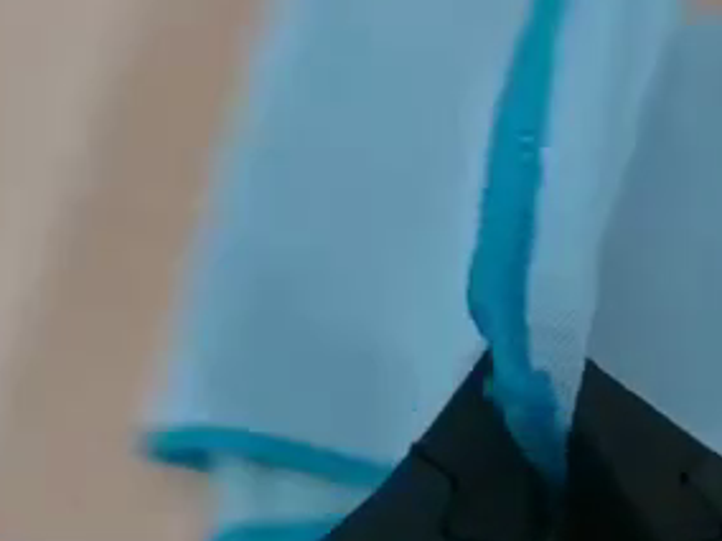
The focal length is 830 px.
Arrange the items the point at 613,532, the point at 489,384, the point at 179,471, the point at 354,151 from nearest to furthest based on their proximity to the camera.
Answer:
1. the point at 613,532
2. the point at 489,384
3. the point at 179,471
4. the point at 354,151

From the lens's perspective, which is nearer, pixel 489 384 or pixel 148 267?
pixel 489 384

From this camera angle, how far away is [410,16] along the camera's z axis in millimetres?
243

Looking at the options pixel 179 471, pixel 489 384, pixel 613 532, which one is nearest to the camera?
pixel 613 532

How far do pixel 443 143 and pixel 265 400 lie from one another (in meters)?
0.084

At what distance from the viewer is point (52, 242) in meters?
0.227

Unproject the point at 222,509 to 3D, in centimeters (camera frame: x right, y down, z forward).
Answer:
(-3.2, 5.6, 20.0)

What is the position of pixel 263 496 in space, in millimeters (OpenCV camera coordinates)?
(-22, 53, 200)

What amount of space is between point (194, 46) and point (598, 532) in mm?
205

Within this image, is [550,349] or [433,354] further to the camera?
[433,354]

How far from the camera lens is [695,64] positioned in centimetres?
23.0

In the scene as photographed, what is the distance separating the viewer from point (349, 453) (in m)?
0.202

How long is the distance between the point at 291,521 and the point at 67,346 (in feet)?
0.237

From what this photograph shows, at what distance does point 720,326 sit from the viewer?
0.671 ft

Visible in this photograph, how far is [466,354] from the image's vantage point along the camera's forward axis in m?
0.207

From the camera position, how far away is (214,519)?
7.86 inches

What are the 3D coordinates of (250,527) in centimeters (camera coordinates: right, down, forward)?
(-2.5, 6.0, 19.8)

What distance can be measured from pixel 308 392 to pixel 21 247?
8.6 cm

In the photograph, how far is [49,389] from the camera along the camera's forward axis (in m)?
0.214

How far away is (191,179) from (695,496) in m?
0.186

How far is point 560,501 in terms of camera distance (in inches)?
3.36

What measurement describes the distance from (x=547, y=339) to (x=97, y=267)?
0.159 meters
